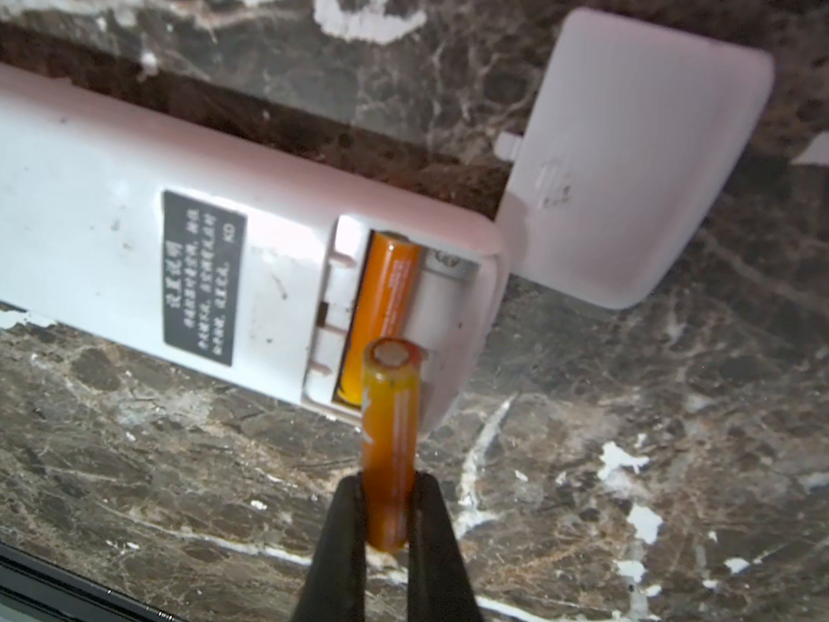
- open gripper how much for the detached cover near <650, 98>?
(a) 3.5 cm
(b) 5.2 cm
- a
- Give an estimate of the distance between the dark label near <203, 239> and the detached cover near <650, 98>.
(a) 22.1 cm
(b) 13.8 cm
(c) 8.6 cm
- c
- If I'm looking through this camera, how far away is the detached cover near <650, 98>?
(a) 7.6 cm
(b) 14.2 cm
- a
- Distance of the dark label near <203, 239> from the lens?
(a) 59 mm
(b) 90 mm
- b
